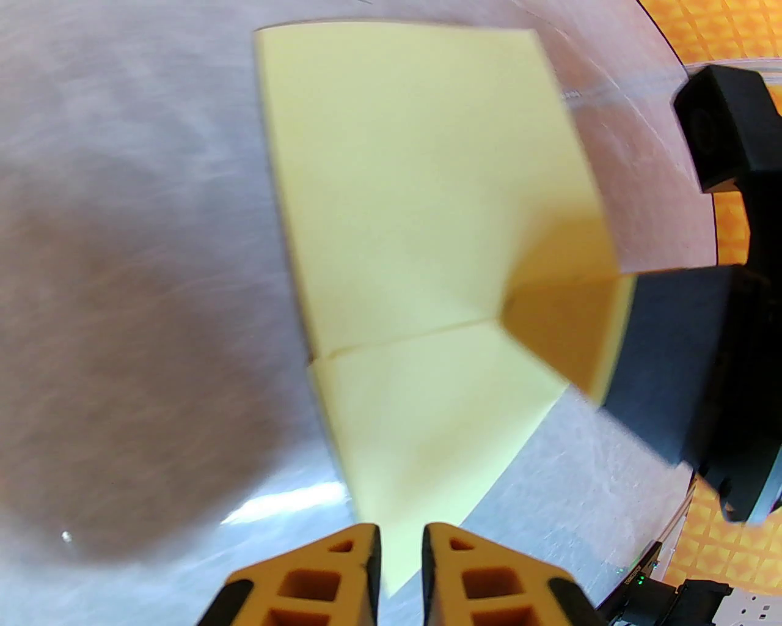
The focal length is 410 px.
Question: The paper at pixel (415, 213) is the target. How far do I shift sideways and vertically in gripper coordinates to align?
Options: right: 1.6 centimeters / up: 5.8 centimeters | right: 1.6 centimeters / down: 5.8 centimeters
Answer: right: 1.6 centimeters / up: 5.8 centimeters

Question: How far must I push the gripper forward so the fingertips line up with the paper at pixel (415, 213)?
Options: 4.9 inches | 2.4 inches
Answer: 2.4 inches

